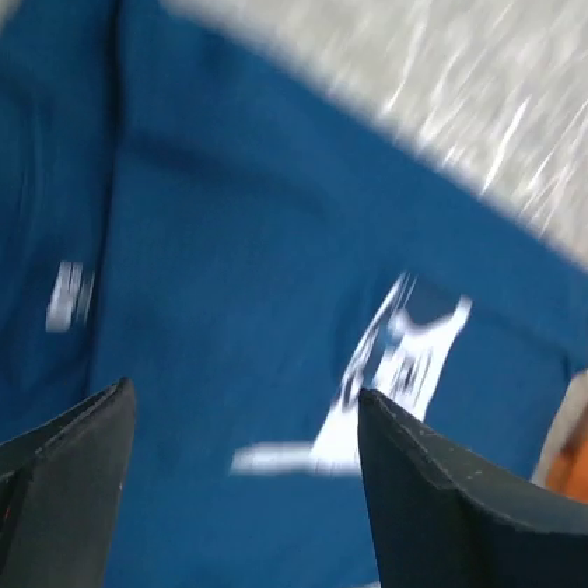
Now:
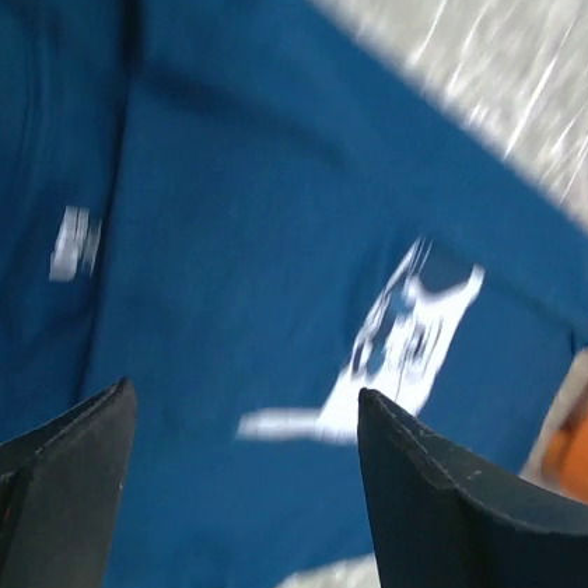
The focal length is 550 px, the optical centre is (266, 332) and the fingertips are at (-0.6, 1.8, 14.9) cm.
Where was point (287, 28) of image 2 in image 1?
[262, 93]
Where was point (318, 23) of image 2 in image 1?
[290, 87]
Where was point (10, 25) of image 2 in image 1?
[7, 108]
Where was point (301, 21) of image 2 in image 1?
[275, 87]
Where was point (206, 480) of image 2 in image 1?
[203, 514]
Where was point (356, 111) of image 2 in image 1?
[331, 161]
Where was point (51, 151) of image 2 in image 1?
[46, 212]
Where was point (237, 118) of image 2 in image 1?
[216, 176]
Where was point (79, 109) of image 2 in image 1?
[70, 174]
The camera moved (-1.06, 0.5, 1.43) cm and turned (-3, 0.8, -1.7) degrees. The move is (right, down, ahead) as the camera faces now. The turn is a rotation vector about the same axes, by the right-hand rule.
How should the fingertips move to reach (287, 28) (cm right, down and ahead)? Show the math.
In image 1: (262, 93)
Lens distortion: small
Corrected for the turn = (262, 93) rotated by (3, -0.8, 1.7) degrees = (262, 58)
Shift in y = 58 − 28 = 30 px
Pixels from centre = 58 − 332 = -274 px
Depth = (focal length × move down − pixels from centre × move ahead) / shift = (550 × 0.5 − (-274) × 1.43) / 30 = (275 − (-391.82)) / 30 = 666.82 / 30 = 22.2 cm
Right of the camera = (x − centre x) × depth / focal length = (287 − 266) × 22.2 / 550 = 0.8 cm
Down from the camera = (y − centre y) × depth / focal length = (28 − 332) × 22.2 / 550 = -12.3 cm
From the fingertips = (right, down, depth) − fingertips = (0.8, -12.3, 22.2) − (-0.6, 1.8, 14.9) = (1.4, -14.1, 7.3) cm
Is that point where the fingertips would close? no
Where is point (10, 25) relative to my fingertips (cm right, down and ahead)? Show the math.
In image 1: (7, 108)
Lens distortion: small
Corrected for the turn = (7, 108) rotated by (3, -0.8, 1.7) degrees = (-1, 64)
Shift in y = 64 − 25 = 39 px
Pixels from centre = 64 − 332 = -268 px
Depth = (focal length × move down − pixels from centre × move ahead) / shift = (550 × 0.5 − (-268) × 1.43) / 39 = (275 − (-383.24)) / 39 = 658.24 / 39 = 16.9 cm
Right of the camera ≈ -8.0 cm
Down from the camera ≈ -9.6 cm
From the fingertips = (right, down, depth) − fingertips = (-8.0, -9.6, 16.9) − (-0.6, 1.8, 14.9) = (-7.4, -11.4, 2.0) cm
Is that point where the fingertips would close? no
